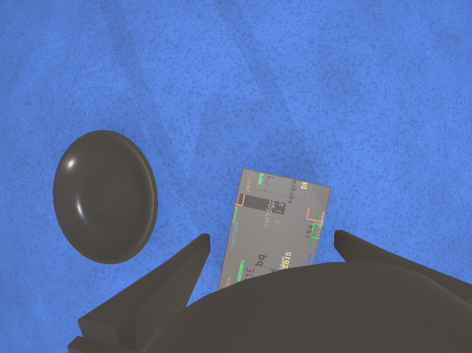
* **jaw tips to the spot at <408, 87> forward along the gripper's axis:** 16 millimeters
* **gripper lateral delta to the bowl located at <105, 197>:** left by 124 millimeters
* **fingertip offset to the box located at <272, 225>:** left by 1 millimeter, up by 14 millimeters, back by 15 millimeters
